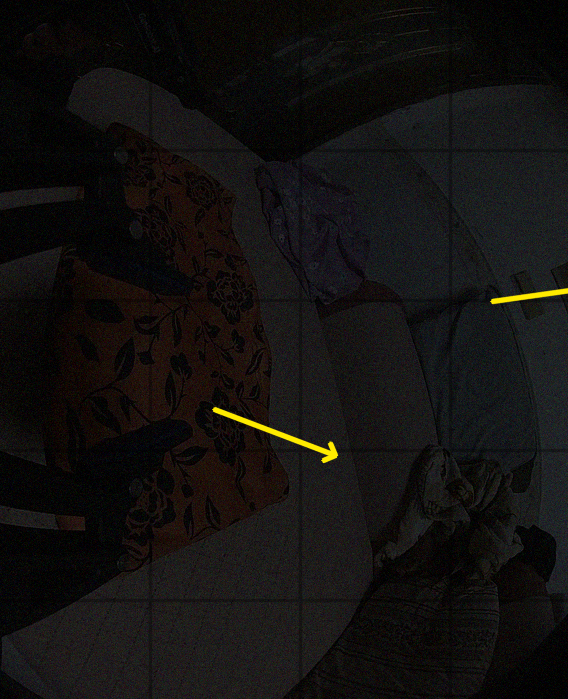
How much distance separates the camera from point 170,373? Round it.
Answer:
~21 cm
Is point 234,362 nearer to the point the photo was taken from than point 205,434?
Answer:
no
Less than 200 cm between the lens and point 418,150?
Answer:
yes
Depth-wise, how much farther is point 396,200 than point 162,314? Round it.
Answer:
~65 cm
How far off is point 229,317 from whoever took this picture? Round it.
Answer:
~32 cm
